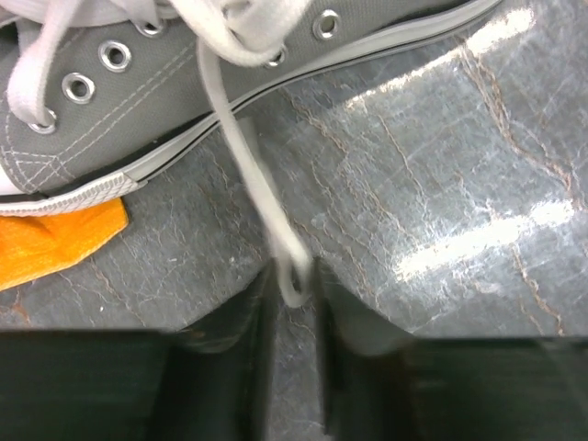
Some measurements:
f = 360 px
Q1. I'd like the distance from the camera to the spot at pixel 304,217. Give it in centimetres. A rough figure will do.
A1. 15 centimetres.

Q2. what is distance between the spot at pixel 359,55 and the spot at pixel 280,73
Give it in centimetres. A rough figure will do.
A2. 4 centimetres.

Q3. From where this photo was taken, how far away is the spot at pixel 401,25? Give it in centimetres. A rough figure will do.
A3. 12 centimetres.

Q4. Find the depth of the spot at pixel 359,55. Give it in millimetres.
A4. 131 millimetres.

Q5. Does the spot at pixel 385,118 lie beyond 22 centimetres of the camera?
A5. No.

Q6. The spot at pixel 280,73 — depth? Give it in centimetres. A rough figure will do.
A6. 11 centimetres.

